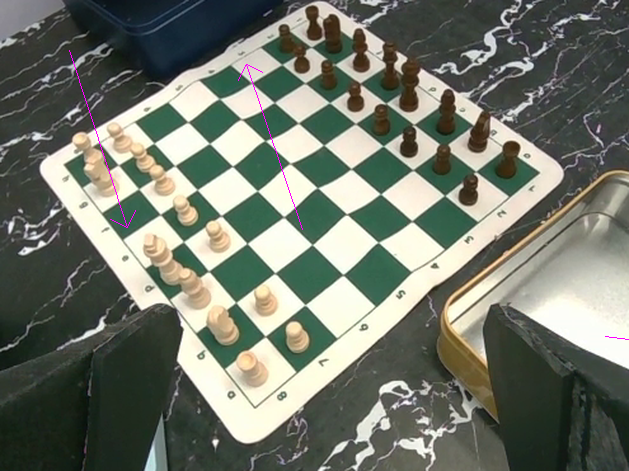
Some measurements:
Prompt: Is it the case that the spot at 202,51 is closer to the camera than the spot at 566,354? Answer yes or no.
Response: no

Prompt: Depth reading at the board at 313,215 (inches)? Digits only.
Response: 17.8

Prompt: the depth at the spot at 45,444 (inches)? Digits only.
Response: 3.5

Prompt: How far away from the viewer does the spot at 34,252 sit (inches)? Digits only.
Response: 18.4

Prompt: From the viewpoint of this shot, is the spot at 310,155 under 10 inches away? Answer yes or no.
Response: no

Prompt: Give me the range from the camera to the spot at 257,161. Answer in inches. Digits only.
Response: 19.3

